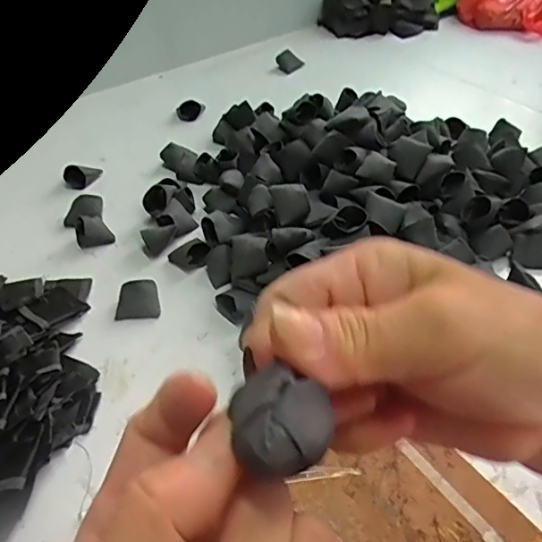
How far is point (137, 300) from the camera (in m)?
0.50
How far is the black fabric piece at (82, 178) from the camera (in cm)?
66.9
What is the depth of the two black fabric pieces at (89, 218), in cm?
59.9
